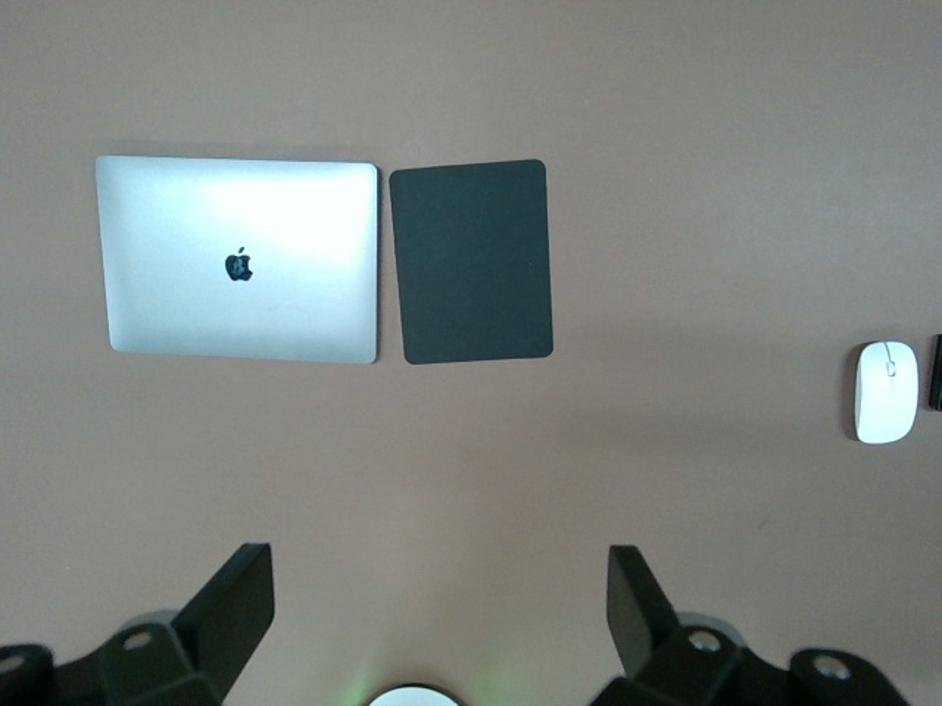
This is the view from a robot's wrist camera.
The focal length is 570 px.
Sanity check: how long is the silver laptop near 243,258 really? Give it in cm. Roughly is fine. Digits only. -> 31
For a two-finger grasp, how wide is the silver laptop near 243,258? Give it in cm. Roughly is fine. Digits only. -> 21
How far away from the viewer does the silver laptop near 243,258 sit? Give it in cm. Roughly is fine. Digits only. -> 62
